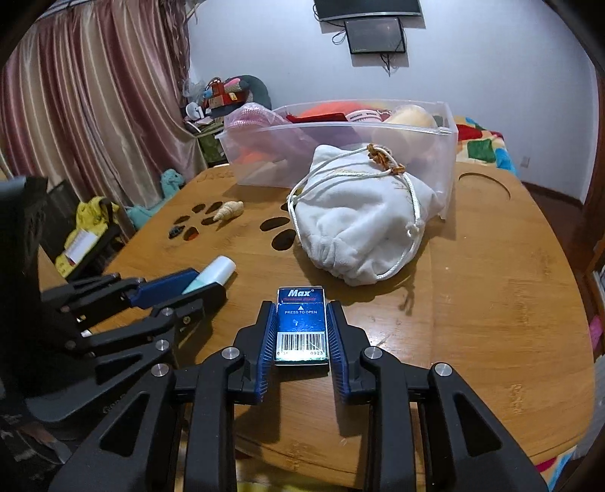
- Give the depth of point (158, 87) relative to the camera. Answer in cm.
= 130.0
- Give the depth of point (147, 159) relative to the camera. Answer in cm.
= 151.6
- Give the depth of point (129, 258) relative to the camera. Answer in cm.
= 23.6
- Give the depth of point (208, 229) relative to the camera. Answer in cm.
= 23.2
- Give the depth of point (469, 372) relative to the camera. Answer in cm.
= 8.6
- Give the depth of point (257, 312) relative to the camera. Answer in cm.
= 14.5
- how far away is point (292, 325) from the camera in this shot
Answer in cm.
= 11.4
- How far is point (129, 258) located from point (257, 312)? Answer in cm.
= 20.7
